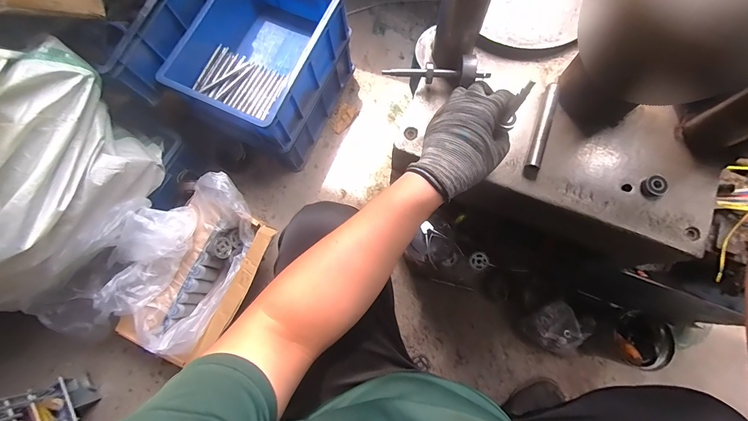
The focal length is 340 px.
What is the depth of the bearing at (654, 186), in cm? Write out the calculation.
Edges: (640, 186), (668, 186)
True span ≈ 4.0 cm
Span in pixels = 668 − 640 = 28 px
Distance from the camera = focal length × true span / span in pixels = 340 × 4.0 / 28 = 48.6 cm
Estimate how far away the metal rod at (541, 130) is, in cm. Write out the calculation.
Edges: (555, 83), (532, 167)
True span ≈ 13.1 cm
Span in pixels = √((555 − 532)² + (167 − 83)²) = 87 px
Distance from the camera = focal length × true span / span in pixels = 340 × 13.1 / 87 = 51.2 cm
